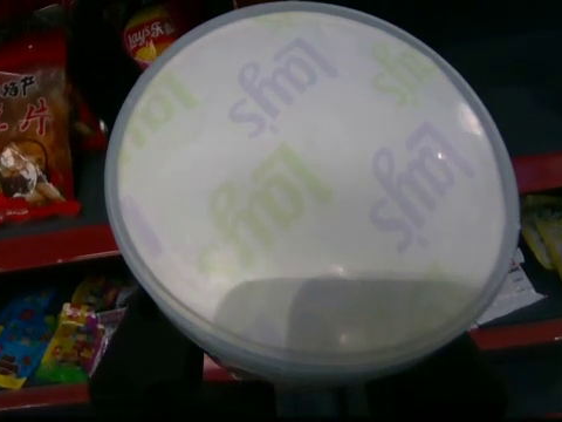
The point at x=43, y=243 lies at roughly 43.4 centimetres from the camera.
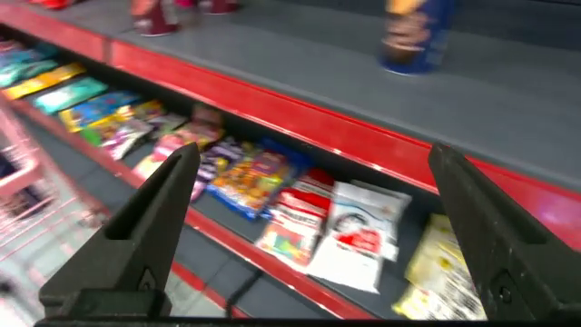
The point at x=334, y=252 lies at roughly 62.8 centimetres from the camera.
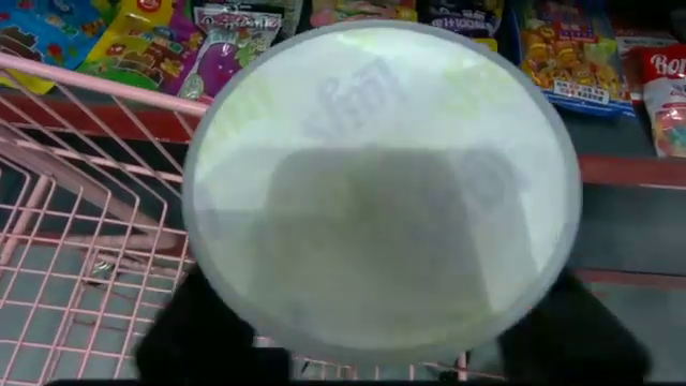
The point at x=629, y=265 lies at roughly 87.2 centimetres from the camera.
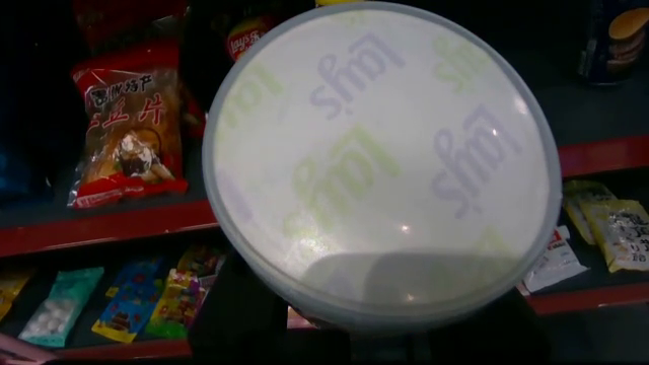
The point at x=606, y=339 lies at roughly 98.4 centimetres from the camera.
